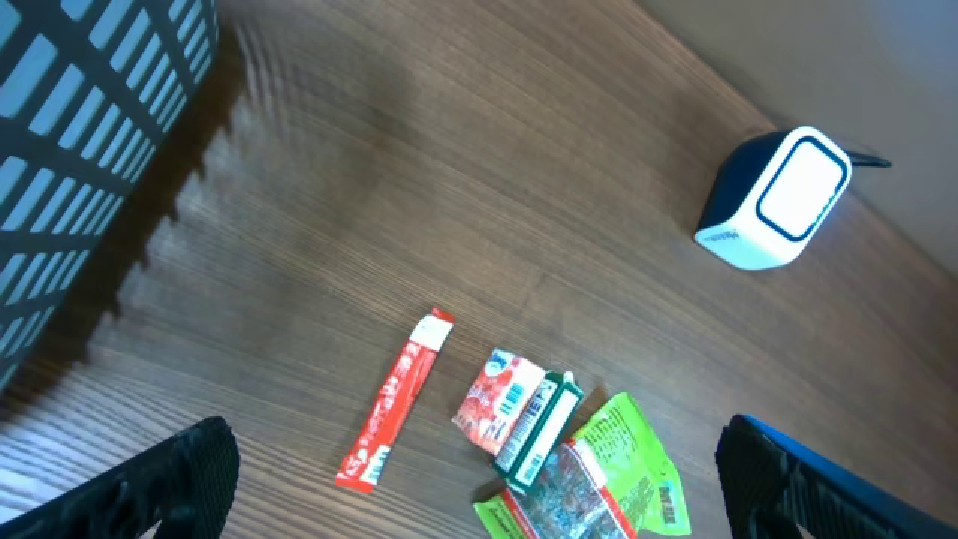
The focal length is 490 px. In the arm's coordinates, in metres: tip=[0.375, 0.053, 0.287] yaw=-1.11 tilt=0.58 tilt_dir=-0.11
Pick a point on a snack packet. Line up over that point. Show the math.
Snack packet: pixel (506, 382)
Spot straight below the gripper: (349, 321)
Gap right in the picture ≈ 0.114 m
Gap up in the picture ≈ -0.045 m
Picture right, in the arm's axes = (cos(yaw), sin(yaw)) = (cos(-1.11), sin(-1.11)) = (0.445, -0.896)
Picture up, in the arm's axes = (-sin(yaw), cos(yaw)) = (0.896, 0.445)
Move = gap right × picture right + gap up × picture up = 0.114 × (0.445, -0.896) + (-0.045) × (0.896, 0.445) = (0.010, -0.122) m
Target = tip + move = (0.375, 0.053) + (0.010, -0.122) = (0.385, -0.069) m
Distance to move = √(0.010² + (-0.122)²) = 0.122 m
Lined up before the move (within 0.02 m)? 0.122 ≥ 0.02, so no
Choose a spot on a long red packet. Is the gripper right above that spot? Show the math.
Long red packet: pixel (361, 470)
Spot straight below the gripper: (349, 321)
Gap right in the picture ≈ 0.010 m
Gap up in the picture ≈ -0.114 m
Picture right, in the arm's axes = (cos(yaw), sin(yaw)) = (cos(-1.11), sin(-1.11)) = (0.445, -0.896)
Picture up, in the arm's axes = (-sin(yaw), cos(yaw)) = (0.896, 0.445)
Move = gap right × picture right + gap up × picture up = 0.010 × (0.445, -0.896) + (-0.114) × (0.896, 0.445) = (-0.098, -0.060) m
Target = tip + move = (0.375, 0.053) + (-0.098, -0.060) = (0.277, -0.007) m
Distance to move = √((-0.098)² + (-0.060)²) = 0.115 m
Lined up (within 0.02 m)? 0.115 ≥ 0.02, so no
